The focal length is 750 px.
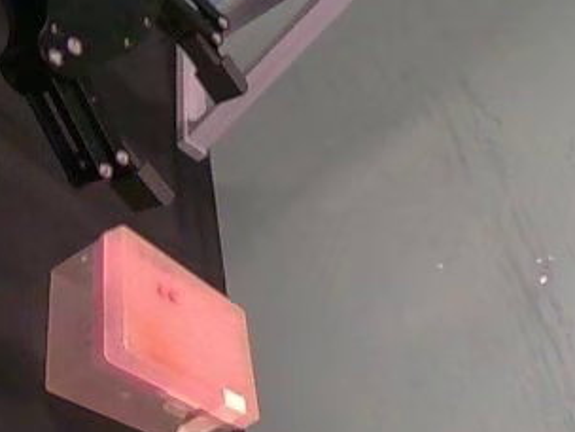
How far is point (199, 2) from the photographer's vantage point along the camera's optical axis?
33.8cm

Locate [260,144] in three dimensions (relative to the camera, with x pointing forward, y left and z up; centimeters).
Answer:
(121.3, 4.1, 11.1)

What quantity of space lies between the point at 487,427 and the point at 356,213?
1.184 feet

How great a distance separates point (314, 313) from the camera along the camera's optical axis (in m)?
0.984

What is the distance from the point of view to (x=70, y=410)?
390 millimetres

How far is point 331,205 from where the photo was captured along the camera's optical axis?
41.80 inches

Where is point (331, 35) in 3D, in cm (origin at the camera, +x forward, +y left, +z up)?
(124.5, -7.5, 29.4)

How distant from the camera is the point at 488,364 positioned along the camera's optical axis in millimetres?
810

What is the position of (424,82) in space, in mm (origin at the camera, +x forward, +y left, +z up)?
(1075, -198, 190)

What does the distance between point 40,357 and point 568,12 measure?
0.861 meters

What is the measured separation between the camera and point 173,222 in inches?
22.54

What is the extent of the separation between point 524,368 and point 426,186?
0.293 metres

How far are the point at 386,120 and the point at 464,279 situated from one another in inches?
11.85

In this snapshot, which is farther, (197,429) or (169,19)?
(197,429)

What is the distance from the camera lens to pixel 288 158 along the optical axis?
3.802 feet

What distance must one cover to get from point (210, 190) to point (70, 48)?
376 millimetres

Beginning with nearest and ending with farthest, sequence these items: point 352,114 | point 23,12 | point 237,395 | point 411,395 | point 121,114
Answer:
point 23,12
point 237,395
point 121,114
point 411,395
point 352,114

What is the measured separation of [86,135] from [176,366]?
0.154m

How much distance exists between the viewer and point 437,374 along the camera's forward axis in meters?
0.839

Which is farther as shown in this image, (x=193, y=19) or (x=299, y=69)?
(x=299, y=69)

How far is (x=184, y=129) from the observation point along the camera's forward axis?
647 mm

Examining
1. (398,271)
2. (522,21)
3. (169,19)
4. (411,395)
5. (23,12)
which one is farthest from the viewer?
(522,21)

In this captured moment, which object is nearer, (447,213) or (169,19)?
(169,19)
